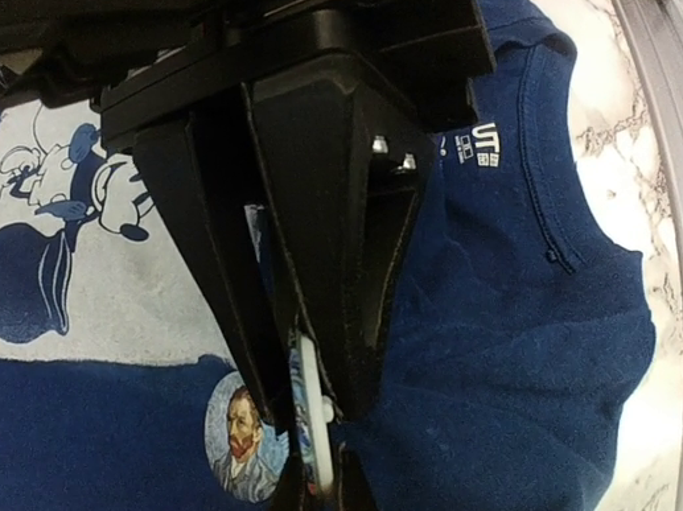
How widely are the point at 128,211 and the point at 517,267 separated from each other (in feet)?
0.549

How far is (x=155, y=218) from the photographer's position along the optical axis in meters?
0.184

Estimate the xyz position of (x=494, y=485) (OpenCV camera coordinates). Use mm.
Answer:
(47, 69, 117)

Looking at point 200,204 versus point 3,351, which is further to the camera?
point 3,351

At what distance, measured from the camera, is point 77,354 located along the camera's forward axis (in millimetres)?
162

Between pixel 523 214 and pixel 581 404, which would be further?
pixel 523 214

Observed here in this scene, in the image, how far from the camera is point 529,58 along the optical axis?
200 millimetres

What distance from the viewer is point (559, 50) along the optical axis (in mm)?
202

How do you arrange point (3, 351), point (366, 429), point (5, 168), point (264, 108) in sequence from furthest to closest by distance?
point (5, 168) → point (3, 351) → point (366, 429) → point (264, 108)

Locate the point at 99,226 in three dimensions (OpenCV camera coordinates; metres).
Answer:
(-0.111, -0.013, 0.184)

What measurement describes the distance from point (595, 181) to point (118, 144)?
0.189m

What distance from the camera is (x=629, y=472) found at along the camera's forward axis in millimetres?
136

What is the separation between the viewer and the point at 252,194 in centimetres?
10.8

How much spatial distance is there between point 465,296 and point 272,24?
11.7 centimetres

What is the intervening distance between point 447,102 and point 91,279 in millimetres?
160

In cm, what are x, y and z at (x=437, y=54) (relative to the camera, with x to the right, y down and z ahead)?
(2.2, -4.4, 9.1)

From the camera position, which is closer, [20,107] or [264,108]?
[264,108]

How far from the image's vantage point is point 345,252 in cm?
8.3

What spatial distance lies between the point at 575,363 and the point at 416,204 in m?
0.074

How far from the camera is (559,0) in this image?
22.7 cm

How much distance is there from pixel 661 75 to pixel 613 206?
114mm

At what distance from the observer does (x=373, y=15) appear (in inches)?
3.19

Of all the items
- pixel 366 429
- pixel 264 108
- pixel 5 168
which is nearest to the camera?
pixel 264 108
